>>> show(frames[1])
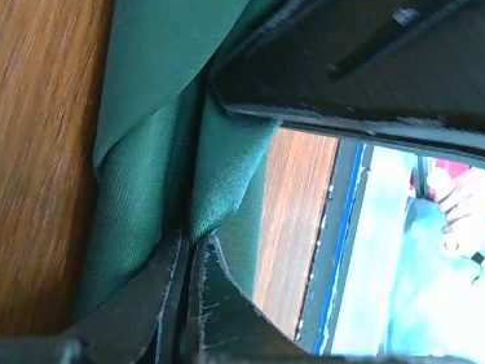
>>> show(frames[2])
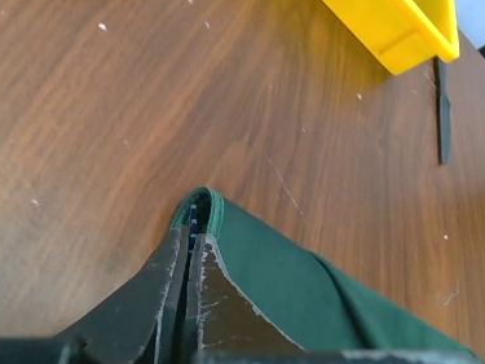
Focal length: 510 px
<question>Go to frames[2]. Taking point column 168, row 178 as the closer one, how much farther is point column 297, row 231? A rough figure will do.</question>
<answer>about 5 centimetres</answer>
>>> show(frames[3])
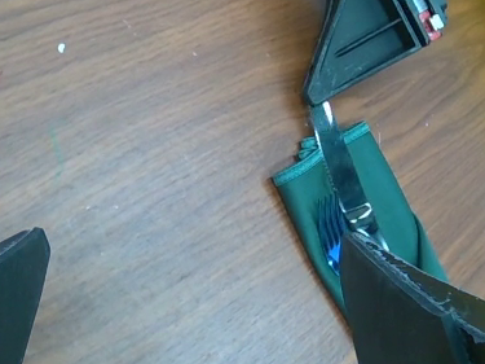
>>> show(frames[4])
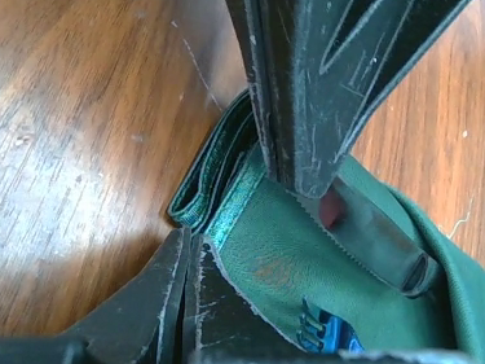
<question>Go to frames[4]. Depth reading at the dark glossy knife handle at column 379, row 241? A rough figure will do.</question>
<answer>about 19 centimetres</answer>
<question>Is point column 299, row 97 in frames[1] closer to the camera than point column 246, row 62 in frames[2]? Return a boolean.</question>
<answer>true</answer>
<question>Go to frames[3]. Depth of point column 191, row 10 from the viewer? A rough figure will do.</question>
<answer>about 35 centimetres</answer>
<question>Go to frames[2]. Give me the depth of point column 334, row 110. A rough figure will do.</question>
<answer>about 40 centimetres</answer>
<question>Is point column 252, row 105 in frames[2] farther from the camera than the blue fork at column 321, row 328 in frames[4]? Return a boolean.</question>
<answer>true</answer>
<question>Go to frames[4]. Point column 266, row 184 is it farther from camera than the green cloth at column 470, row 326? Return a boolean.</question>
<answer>false</answer>
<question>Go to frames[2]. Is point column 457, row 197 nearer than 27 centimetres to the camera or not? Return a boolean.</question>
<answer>false</answer>
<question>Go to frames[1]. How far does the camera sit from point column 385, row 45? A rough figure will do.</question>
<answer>about 11 centimetres</answer>
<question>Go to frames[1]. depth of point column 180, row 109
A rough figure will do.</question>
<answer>about 13 centimetres</answer>
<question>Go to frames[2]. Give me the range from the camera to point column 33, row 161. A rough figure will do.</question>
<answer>about 21 centimetres</answer>
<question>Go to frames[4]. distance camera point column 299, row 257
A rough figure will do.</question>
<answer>about 18 centimetres</answer>
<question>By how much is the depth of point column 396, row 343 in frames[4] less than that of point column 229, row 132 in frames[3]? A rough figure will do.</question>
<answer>13 centimetres</answer>
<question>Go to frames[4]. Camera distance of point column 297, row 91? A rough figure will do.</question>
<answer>about 12 centimetres</answer>
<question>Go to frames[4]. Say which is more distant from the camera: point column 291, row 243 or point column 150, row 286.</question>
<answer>point column 291, row 243</answer>
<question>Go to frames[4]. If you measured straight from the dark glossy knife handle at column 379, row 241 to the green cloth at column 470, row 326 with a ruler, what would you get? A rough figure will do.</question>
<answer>about 7 centimetres</answer>
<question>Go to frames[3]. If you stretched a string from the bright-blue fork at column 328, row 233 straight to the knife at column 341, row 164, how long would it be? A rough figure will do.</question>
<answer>about 5 centimetres</answer>
